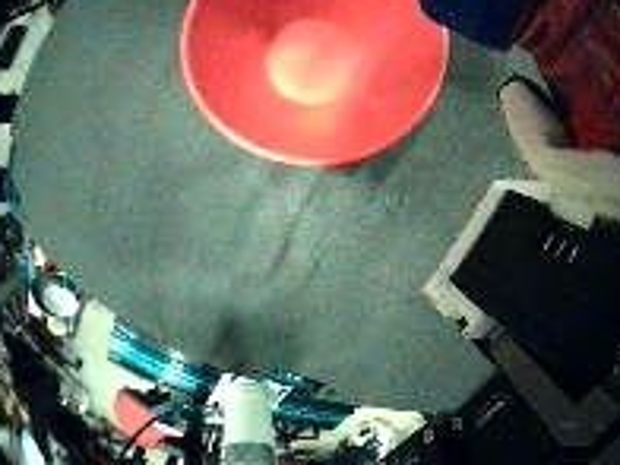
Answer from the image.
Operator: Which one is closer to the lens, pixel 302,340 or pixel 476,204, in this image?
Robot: pixel 476,204
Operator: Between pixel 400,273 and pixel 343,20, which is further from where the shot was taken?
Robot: pixel 400,273
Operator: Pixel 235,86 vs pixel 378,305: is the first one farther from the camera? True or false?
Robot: false
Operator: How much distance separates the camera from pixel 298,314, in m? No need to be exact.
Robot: 0.29 m
